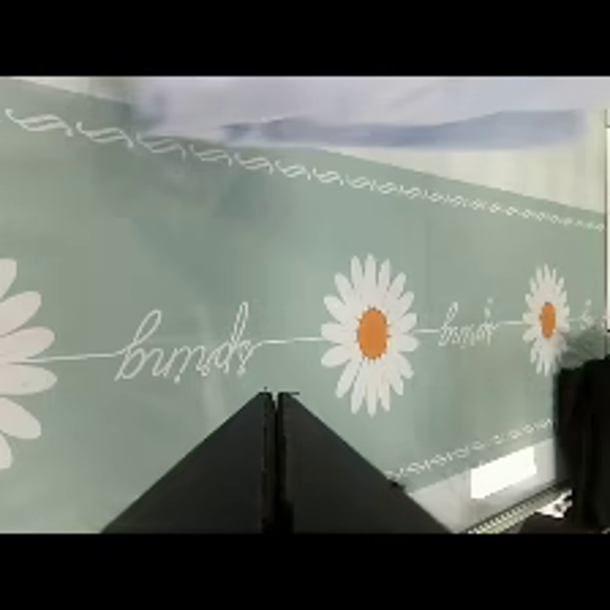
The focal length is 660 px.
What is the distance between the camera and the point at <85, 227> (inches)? Roughly 12.9 in.
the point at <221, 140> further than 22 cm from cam yep
